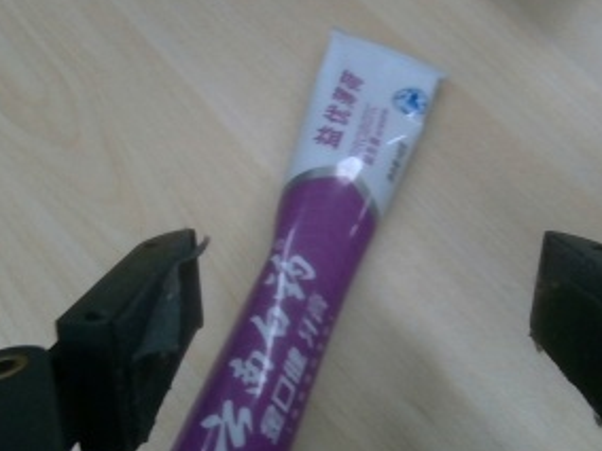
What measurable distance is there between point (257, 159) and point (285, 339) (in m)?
0.076

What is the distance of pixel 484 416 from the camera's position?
0.456 ft

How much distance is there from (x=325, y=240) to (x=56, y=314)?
0.093 m

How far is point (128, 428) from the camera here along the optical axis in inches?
2.74

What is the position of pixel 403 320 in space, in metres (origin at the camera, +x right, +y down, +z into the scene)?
(0.034, 0.031, 0.149)

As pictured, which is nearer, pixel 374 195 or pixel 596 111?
pixel 374 195

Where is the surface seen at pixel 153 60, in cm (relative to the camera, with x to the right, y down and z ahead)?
(-5.9, -6.7, 18.8)

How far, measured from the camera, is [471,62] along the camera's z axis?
0.601ft

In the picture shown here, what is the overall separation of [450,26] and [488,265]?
0.340 ft

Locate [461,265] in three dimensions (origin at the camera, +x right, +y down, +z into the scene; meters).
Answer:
(0.055, 0.014, 0.155)

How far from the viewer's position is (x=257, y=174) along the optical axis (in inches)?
6.64

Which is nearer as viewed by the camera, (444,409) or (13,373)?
(13,373)

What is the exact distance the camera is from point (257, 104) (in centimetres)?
17.9

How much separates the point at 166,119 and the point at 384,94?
8.3 centimetres

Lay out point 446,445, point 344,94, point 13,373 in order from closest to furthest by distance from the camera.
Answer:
point 13,373, point 446,445, point 344,94

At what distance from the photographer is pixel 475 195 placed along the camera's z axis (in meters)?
0.163

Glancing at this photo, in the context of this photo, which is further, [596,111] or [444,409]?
[596,111]

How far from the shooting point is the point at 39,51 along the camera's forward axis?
191mm

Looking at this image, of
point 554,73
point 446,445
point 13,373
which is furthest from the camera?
point 554,73

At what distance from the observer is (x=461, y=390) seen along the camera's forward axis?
0.465ft

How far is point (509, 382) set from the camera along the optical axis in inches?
5.59

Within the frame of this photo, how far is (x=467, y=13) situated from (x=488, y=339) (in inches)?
5.34

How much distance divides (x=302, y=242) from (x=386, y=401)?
0.188ft
